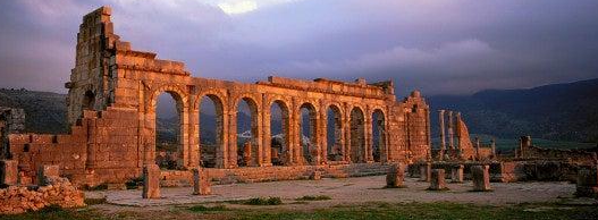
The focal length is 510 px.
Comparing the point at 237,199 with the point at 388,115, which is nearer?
the point at 237,199

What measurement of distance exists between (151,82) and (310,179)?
9610 mm

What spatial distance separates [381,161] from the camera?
35.2 meters

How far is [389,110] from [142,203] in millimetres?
25072

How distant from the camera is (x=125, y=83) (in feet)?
67.3

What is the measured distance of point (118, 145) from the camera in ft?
65.2

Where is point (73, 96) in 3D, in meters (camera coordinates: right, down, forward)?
(-10.20, -0.59, 22.33)

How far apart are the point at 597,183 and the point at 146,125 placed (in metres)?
16.3

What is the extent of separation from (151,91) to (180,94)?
1640mm

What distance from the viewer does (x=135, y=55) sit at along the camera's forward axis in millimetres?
20946

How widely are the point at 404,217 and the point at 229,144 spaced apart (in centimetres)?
1585

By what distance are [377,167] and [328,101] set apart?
5.21m

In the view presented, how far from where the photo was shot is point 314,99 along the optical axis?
3014cm

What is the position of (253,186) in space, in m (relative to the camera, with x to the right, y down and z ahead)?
(-1.91, 3.22, 21.20)

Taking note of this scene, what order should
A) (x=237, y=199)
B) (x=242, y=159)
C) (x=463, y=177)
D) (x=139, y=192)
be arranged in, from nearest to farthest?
(x=237, y=199) → (x=139, y=192) → (x=463, y=177) → (x=242, y=159)

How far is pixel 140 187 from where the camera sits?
63.5 feet

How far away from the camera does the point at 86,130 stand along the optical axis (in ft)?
62.1

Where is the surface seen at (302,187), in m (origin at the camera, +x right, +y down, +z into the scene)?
(0.13, 3.09, 20.16)

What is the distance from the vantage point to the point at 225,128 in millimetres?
24891

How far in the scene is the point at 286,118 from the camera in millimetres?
28368

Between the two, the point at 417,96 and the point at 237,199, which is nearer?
the point at 237,199

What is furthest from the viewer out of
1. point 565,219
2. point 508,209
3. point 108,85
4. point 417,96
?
point 417,96

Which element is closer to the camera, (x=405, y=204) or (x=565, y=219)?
(x=565, y=219)
